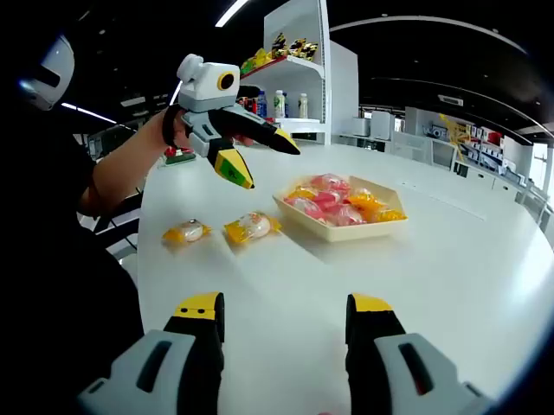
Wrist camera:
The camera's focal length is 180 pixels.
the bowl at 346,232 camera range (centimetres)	20
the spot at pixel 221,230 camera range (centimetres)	25
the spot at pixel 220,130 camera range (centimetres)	24
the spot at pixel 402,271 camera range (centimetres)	16
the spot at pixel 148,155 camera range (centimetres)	24
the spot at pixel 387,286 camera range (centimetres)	15
